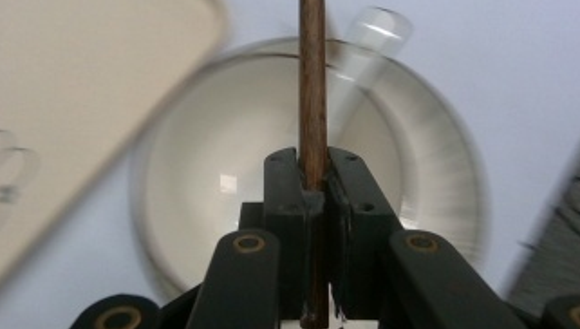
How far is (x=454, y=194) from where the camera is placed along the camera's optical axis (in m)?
0.216

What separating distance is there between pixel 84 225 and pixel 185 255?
3.25 inches

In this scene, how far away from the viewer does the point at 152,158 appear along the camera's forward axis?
0.178m

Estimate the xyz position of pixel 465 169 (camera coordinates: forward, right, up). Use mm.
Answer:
(214, 94, -2)

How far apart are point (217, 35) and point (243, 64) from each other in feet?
0.319

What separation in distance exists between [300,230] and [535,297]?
95.2 centimetres

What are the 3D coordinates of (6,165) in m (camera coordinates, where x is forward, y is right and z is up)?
(0.238, -0.177, -0.001)

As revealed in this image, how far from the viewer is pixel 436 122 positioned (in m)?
0.225

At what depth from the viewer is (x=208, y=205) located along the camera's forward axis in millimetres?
201

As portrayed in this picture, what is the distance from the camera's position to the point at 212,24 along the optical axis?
0.269m

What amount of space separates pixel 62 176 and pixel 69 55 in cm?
8.6

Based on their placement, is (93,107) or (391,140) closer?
(391,140)

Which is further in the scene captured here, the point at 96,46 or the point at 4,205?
the point at 96,46

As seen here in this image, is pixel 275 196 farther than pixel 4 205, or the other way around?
pixel 4 205

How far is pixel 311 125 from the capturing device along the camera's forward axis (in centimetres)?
9.9

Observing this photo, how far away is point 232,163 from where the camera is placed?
0.664 ft

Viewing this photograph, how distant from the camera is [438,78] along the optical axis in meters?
0.265

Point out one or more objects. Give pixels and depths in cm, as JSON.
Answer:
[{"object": "brown chopstick", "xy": [311, 51], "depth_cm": 9.9}]
